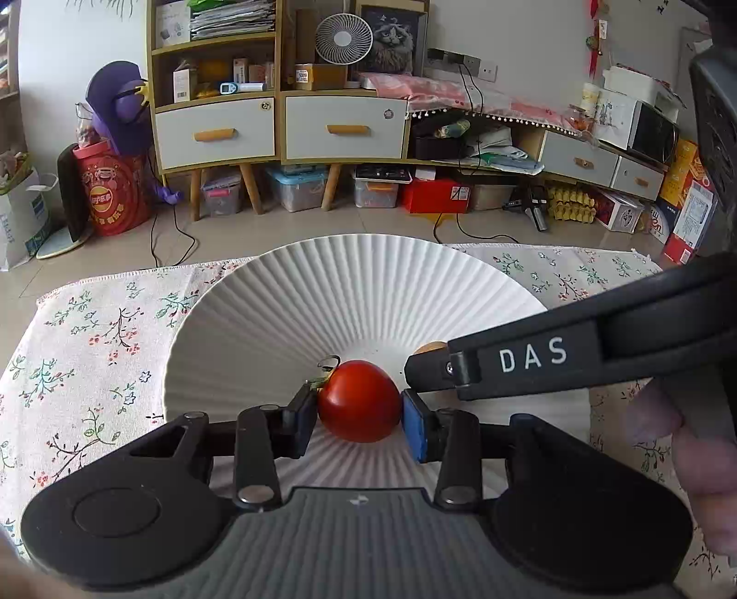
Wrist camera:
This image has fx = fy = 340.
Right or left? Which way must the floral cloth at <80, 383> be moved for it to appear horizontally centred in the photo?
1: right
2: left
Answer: 1
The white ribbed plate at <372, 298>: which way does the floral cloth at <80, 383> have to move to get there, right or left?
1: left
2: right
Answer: 2
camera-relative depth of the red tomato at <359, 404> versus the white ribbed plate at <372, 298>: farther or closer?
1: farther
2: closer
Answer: 2
